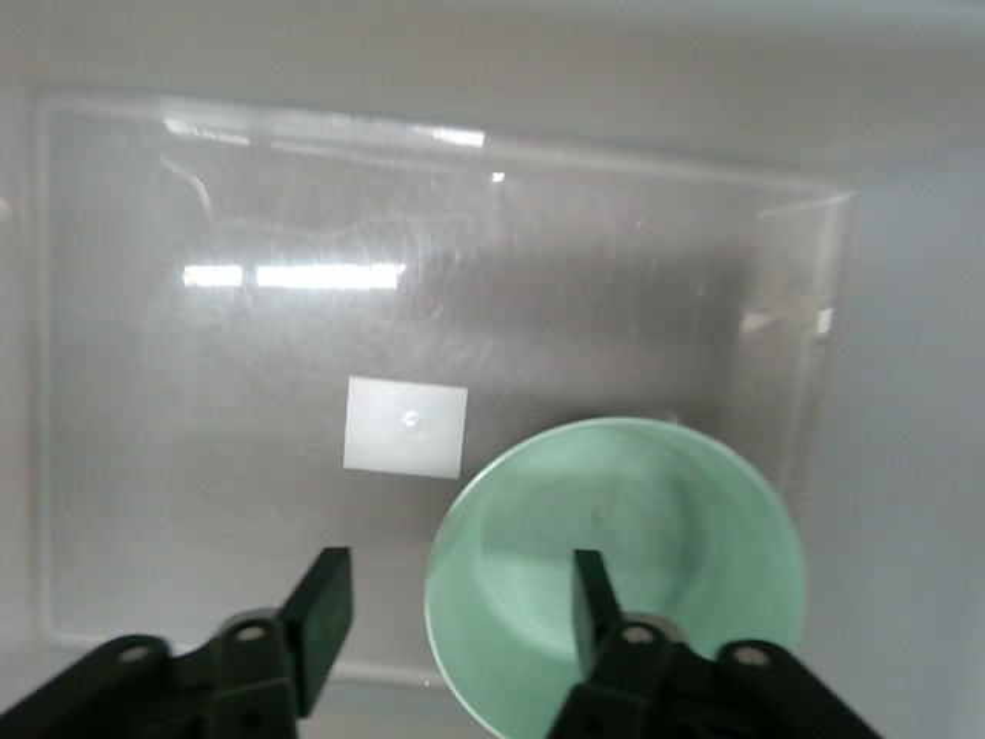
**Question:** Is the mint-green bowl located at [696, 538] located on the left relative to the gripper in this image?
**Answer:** no

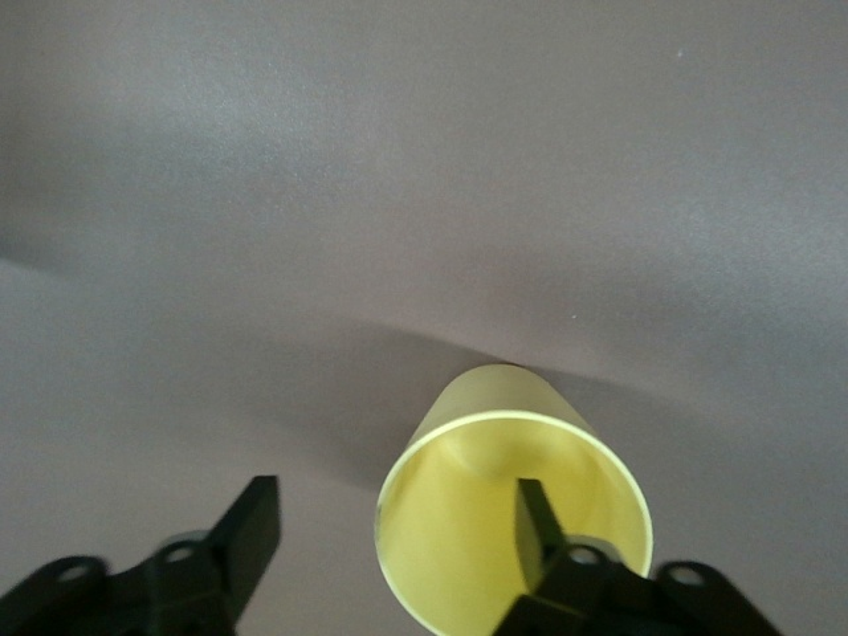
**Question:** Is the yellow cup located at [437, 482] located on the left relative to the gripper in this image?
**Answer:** no

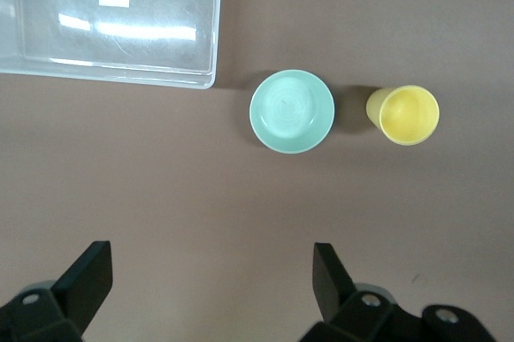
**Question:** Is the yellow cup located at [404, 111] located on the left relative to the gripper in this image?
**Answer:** no

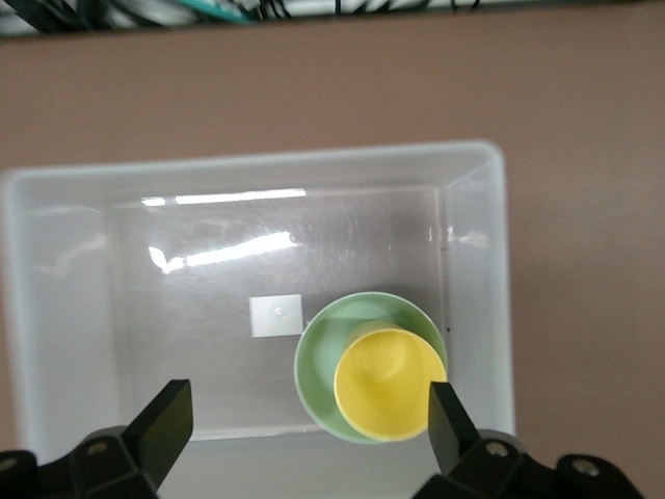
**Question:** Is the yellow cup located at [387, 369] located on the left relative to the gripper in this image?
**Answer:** no

